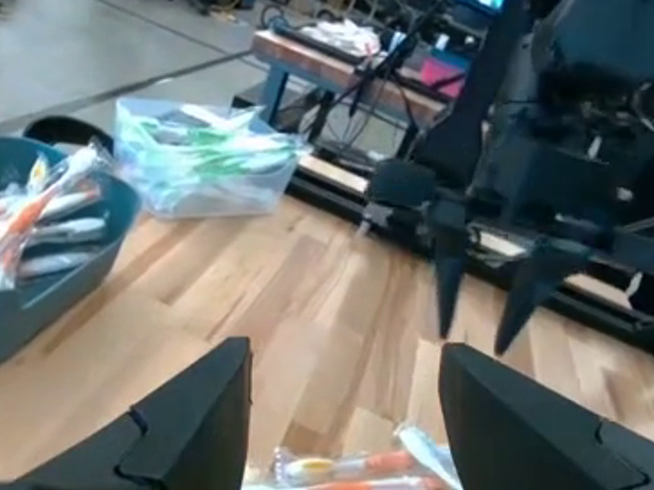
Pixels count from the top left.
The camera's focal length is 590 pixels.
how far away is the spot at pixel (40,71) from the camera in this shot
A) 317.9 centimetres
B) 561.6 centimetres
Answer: A) 317.9 centimetres
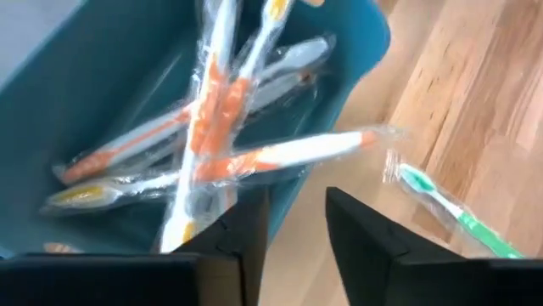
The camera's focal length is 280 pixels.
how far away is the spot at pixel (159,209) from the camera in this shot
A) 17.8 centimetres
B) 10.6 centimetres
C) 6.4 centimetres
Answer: A) 17.8 centimetres
